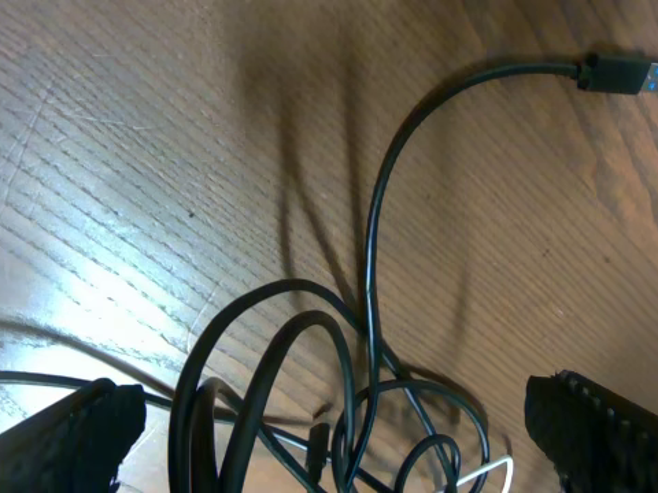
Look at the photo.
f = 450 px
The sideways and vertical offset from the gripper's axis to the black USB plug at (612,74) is 11.9 cm right and 5.5 cm up.
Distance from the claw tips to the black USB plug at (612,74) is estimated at 18.7 cm.
